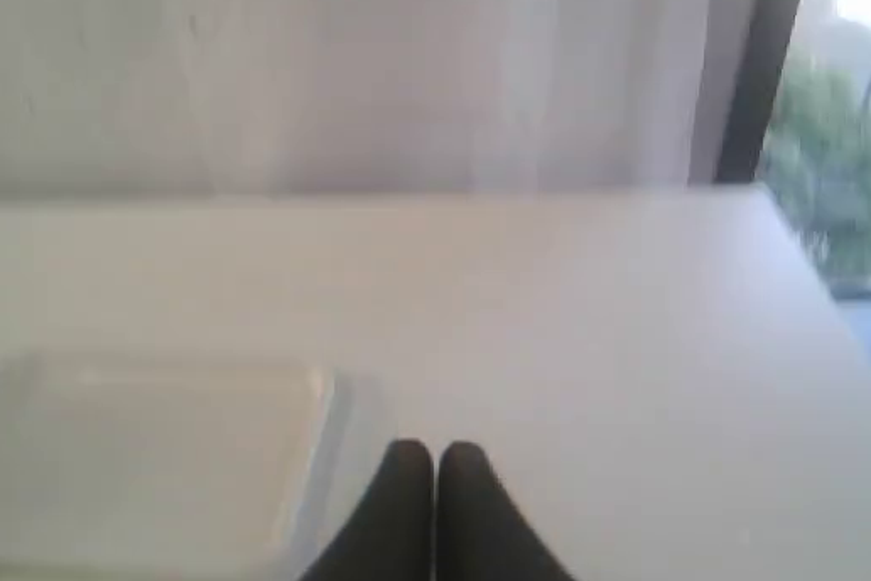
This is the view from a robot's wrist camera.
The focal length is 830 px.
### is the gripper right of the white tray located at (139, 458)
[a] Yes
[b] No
[a]

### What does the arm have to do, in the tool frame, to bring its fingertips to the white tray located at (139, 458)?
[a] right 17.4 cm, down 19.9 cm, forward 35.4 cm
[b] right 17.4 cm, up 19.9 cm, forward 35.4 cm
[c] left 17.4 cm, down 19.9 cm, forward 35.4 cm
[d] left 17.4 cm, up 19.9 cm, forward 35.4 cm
[c]

